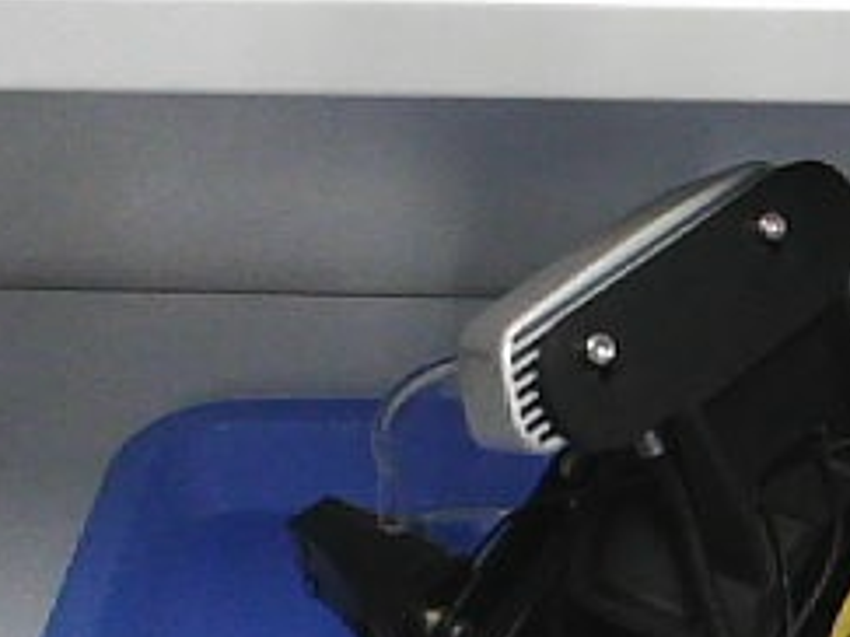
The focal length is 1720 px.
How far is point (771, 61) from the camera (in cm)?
28.7
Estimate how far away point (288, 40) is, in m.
0.289
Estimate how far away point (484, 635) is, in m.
0.337
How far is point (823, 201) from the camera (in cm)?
32.2
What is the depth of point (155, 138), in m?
0.706
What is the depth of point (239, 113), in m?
0.702
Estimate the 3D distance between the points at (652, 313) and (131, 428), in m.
0.398
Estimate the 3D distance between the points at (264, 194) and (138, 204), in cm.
5.4
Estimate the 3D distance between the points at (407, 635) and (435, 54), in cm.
12.1
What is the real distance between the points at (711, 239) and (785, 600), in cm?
6.5
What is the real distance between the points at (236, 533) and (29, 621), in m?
0.070
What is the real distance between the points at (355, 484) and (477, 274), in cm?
15.9
